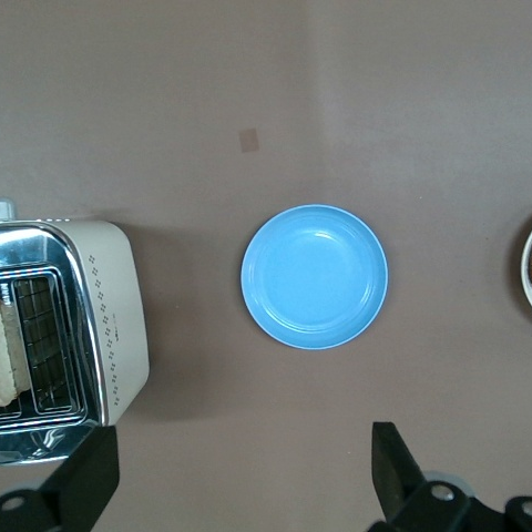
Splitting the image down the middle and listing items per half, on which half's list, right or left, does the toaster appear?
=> left
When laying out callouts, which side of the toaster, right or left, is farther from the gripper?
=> left
